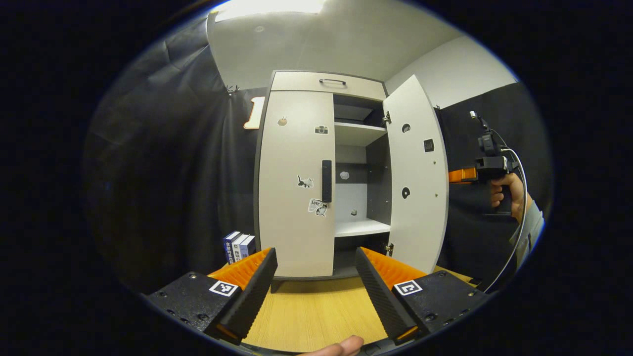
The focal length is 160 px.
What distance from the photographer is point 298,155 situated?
505 mm

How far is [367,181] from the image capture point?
832 millimetres

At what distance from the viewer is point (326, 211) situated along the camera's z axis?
50.6 cm

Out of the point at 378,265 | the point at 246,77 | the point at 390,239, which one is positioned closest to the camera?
the point at 378,265

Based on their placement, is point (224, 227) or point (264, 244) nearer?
point (264, 244)

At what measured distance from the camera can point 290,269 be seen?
0.488 meters

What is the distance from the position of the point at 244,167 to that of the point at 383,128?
0.818m

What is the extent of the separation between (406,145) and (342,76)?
456mm

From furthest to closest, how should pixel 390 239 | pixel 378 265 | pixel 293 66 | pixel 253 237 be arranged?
1. pixel 293 66
2. pixel 253 237
3. pixel 390 239
4. pixel 378 265

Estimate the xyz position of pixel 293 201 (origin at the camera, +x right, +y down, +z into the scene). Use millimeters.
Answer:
(-70, 79, 494)

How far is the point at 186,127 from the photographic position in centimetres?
50.1

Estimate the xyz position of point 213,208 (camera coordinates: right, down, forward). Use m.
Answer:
(-0.616, 0.194, 0.800)

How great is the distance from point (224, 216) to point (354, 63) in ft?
7.622

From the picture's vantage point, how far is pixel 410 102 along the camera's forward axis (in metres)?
0.386

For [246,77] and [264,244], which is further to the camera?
[246,77]

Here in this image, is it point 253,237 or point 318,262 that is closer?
point 318,262

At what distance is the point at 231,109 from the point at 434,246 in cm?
137.5

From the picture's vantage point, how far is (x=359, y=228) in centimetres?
58.0

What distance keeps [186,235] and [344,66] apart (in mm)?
2460

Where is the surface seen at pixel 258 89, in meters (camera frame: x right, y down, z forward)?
(-0.441, -0.791, 0.968)

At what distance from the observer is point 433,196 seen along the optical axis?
13.11 inches

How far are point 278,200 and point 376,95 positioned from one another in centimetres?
63.7

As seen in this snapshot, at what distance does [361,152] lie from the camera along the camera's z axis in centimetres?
84.8
